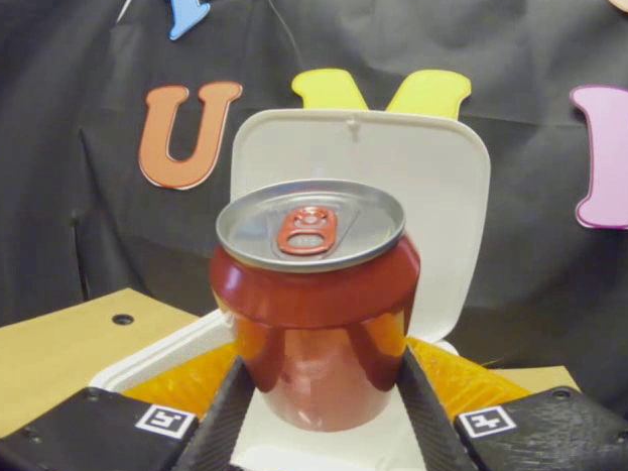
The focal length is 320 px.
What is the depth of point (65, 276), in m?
0.788
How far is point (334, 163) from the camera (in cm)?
22.6
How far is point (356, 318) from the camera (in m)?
0.078
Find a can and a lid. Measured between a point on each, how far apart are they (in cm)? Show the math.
Can: pixel (315, 264), depth ~ 7.6 cm
Lid: pixel (320, 224), depth ~ 9.1 cm
Difference across the image ~ 1.0 cm
Depth difference = 9.1 - 7.6 = 1.5 cm
Straight-line distance = sqrt(difference across the image**2 + depth difference**2) = sqrt(1.0**2 + 1.5**2) = 1.8 cm
